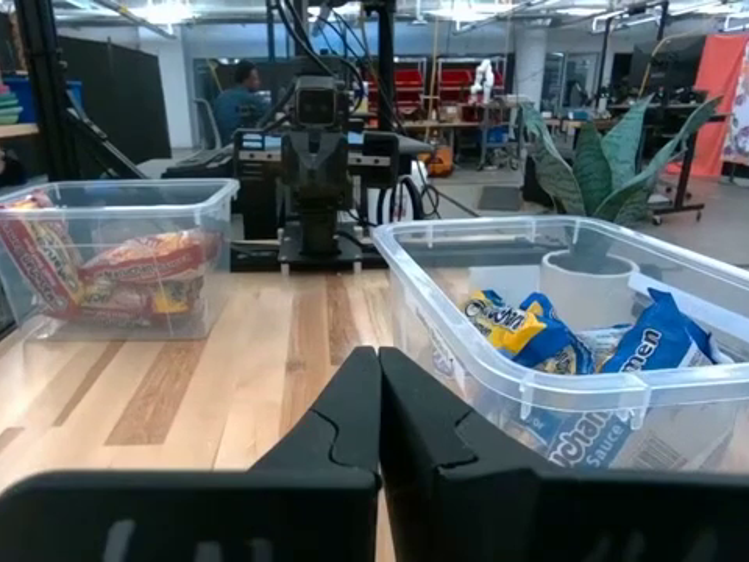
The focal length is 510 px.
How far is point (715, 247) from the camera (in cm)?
387.2
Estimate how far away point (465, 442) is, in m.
0.07
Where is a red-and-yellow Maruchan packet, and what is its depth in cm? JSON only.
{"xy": [170, 256], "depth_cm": 50.8}
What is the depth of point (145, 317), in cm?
54.3
